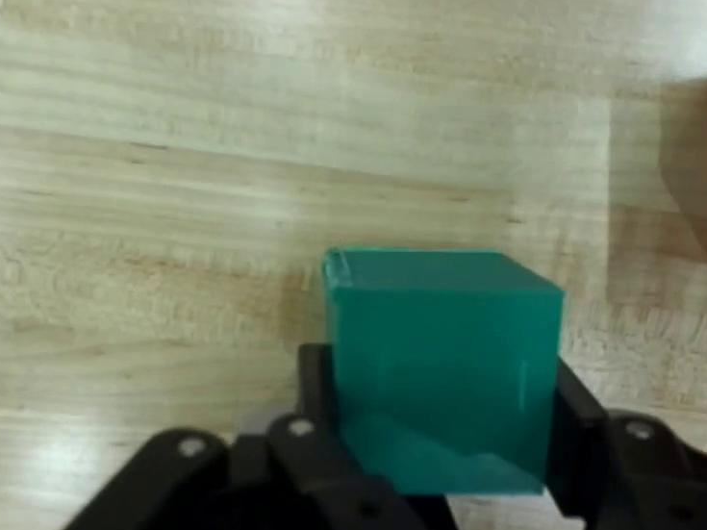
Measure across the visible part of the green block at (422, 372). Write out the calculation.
True size ≈ 4.5 cm
Opposite edges: (333, 370), (555, 375)
Size in the image = √((555 - 333)² + (375 - 370)²) = 222 px
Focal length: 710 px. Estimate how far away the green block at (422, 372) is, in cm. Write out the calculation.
Depth = focal length · true size / size in the image = 710 · 4.5 / 222 = 14.4 cm
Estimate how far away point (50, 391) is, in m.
0.205
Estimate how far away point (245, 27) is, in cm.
17.9
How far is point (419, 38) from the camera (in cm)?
17.8
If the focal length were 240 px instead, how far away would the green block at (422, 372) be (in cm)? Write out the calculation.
Depth = focal length · true size / size in the image = 240 · 4.5 / 222 = 4.9 cm
